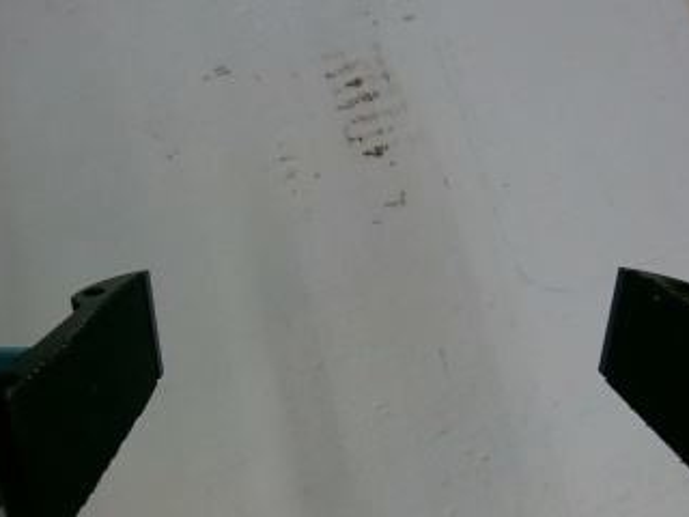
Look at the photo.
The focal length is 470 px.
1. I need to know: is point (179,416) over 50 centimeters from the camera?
nope
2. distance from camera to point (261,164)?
~27.2 centimeters
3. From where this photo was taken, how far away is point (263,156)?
~27.3 centimeters
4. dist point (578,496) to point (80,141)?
~35.3 centimeters
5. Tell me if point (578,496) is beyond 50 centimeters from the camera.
nope
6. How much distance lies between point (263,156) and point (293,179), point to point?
~2.2 centimeters
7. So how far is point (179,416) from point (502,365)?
~18.7 centimeters
